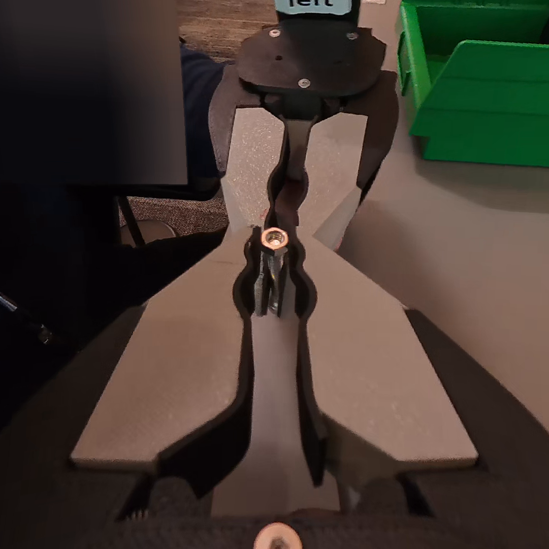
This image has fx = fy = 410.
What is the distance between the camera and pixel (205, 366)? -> Approximately 8.1 centimeters
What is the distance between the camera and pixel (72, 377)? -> Approximately 7.8 centimeters
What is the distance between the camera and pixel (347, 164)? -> Approximately 17.9 centimeters
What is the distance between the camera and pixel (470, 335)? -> Approximately 24.9 centimeters
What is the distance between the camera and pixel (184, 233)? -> Approximately 136.0 centimeters
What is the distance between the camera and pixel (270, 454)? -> Approximately 21.2 centimeters
